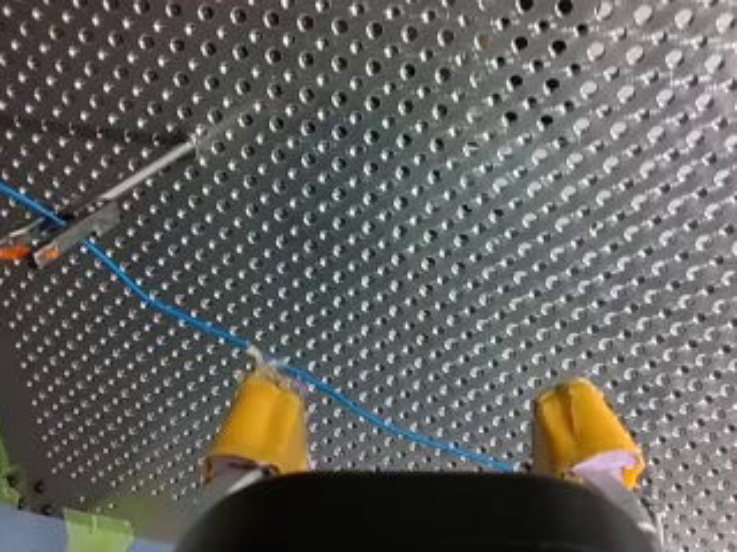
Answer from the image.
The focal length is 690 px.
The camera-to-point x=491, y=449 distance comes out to 492 mm.
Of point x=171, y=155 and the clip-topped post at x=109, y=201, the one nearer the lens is the clip-topped post at x=109, y=201.
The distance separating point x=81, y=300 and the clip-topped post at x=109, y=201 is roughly 201 mm.
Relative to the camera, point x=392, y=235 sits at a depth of 438 mm.
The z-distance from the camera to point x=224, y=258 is 481 mm.
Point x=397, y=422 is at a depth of 504 mm.
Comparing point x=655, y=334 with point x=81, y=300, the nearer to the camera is point x=655, y=334.
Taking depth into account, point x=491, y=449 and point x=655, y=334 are 145 mm apart.
